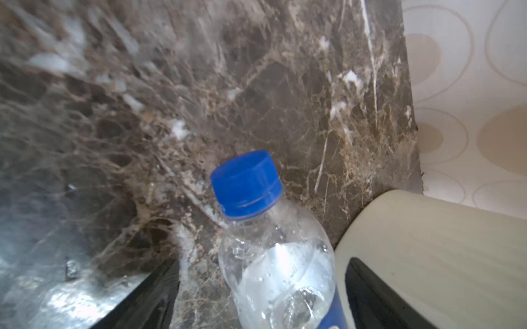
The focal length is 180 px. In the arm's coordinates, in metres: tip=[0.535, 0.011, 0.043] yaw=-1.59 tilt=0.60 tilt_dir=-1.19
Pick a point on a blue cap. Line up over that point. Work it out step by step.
Blue cap: pixel (246, 181)
Where the gripper would land: (259, 270)
Offset right in the image: about -0.009 m
Offset up in the image: about 0.048 m
Image right, in the arm's axes = (cos(yaw), sin(yaw)) = (cos(-1.59), sin(-1.59)) = (-0.019, -1.000)
Image up, in the arm's axes = (-sin(yaw), cos(yaw)) = (1.000, -0.019)
Move = offset right * image right + offset up * image up = -0.009 * (-0.019, -1.000) + 0.048 * (1.000, -0.019) = (0.048, 0.008) m
Target = tip + move = (0.535, 0.011) + (0.048, 0.008) = (0.583, 0.019) m
Length of the move = sqrt(0.048^2 + 0.008^2) = 0.049 m
Lined up before the move (within 0.02 m)? 0.049 >= 0.02, so no
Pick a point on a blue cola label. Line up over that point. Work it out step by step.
Blue cola label: pixel (332, 318)
Where the gripper would land: (259, 270)
Offset right in the image: about 0.022 m
Offset up in the image: about -0.016 m
Image right, in the arm's axes = (cos(yaw), sin(yaw)) = (cos(-1.59), sin(-1.59)) = (-0.019, -1.000)
Image up, in the arm's axes = (-sin(yaw), cos(yaw)) = (1.000, -0.019)
Move = offset right * image right + offset up * image up = 0.022 * (-0.019, -1.000) + (-0.016) * (1.000, -0.019) = (-0.016, -0.022) m
Target = tip + move = (0.535, 0.011) + (-0.016, -0.022) = (0.519, -0.011) m
Length of the move = sqrt((-0.016)^2 + (-0.022)^2) = 0.027 m
Lined up before the move (within 0.02 m)? 0.027 >= 0.02, so no
